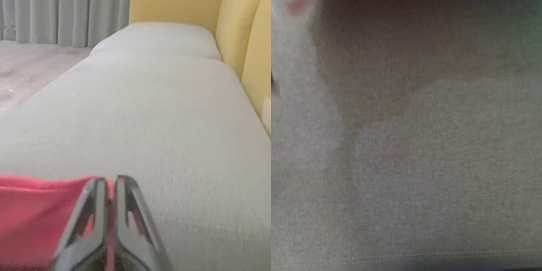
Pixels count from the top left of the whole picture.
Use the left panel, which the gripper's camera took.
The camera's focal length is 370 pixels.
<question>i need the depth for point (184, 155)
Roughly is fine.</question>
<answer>0.6 meters.</answer>
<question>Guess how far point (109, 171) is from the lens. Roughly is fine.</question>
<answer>0.5 meters.</answer>
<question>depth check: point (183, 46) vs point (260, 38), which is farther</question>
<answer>Point (183, 46).</answer>
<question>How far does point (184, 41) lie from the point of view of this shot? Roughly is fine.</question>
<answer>1.8 meters.</answer>
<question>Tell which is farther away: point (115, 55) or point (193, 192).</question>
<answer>Point (115, 55).</answer>
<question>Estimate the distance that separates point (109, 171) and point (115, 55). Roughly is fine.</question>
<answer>0.8 meters.</answer>
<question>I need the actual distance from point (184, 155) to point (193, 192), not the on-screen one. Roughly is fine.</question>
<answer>0.1 meters.</answer>
